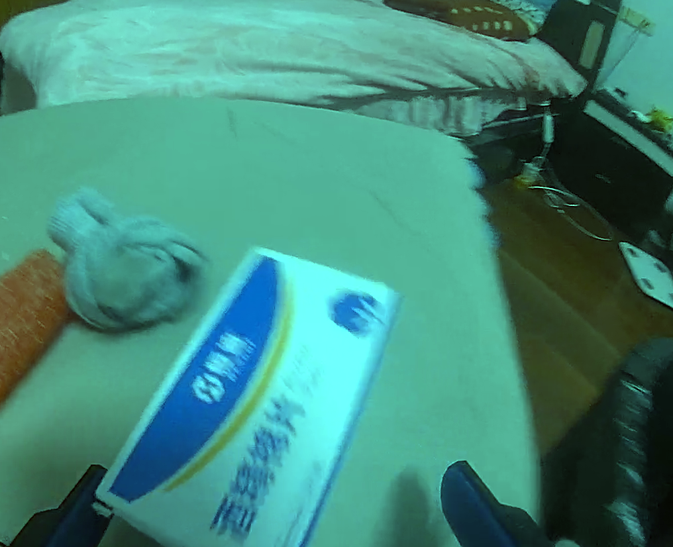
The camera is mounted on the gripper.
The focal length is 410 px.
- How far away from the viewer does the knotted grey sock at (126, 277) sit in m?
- 0.123 meters
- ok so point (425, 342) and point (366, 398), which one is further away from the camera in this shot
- Point (425, 342)
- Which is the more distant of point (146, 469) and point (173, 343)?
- Point (173, 343)
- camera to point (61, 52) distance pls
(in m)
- 0.451 meters
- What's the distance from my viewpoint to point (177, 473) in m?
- 0.086 meters
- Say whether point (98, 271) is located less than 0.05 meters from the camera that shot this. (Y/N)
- N
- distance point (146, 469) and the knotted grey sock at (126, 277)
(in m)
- 0.066 meters
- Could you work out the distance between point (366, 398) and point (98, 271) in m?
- 0.105 meters
